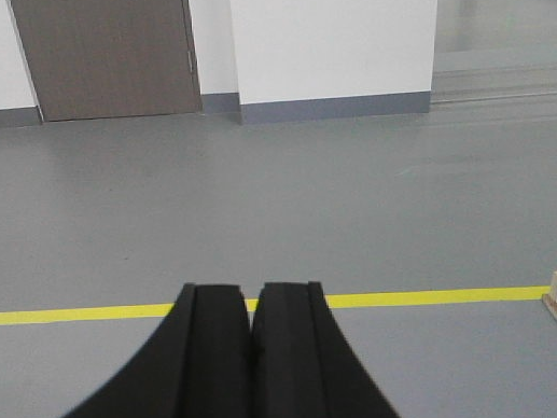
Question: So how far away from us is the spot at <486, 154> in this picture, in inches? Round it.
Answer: The camera is 86 in from the spot at <486, 154>.

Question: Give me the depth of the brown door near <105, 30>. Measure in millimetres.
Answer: 2676 mm from the camera.

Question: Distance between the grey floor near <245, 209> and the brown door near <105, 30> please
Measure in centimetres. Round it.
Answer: Roughly 141 cm in a straight line.

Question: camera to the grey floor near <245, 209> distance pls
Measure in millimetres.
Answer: Around 1933 mm.

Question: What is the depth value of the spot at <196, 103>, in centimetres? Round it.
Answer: 287 cm.

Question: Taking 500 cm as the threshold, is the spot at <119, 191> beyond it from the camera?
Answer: No.

